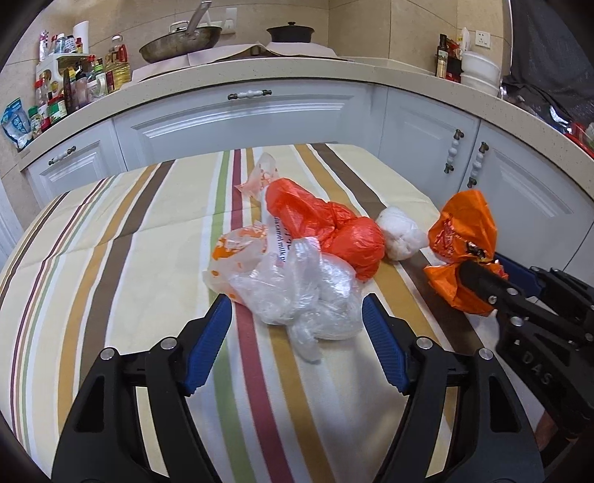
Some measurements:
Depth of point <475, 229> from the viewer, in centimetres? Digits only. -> 11.6
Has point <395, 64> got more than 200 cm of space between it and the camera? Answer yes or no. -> no
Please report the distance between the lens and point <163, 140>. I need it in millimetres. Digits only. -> 502
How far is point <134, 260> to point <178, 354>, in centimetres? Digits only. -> 16.3
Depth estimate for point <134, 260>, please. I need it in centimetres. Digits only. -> 18.2
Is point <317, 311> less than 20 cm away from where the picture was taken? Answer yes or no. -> yes
